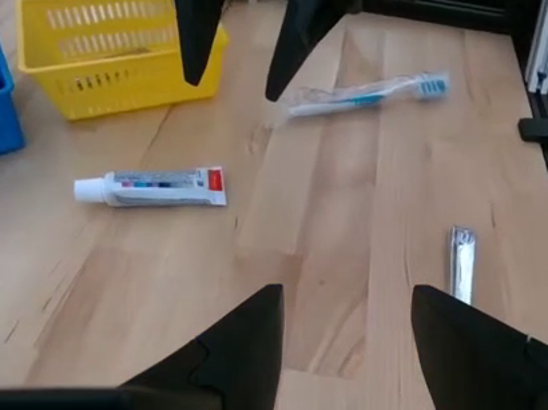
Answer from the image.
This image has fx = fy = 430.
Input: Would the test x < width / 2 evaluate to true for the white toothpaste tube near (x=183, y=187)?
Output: Yes.
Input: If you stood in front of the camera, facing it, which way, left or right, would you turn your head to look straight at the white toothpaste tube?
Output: Right.
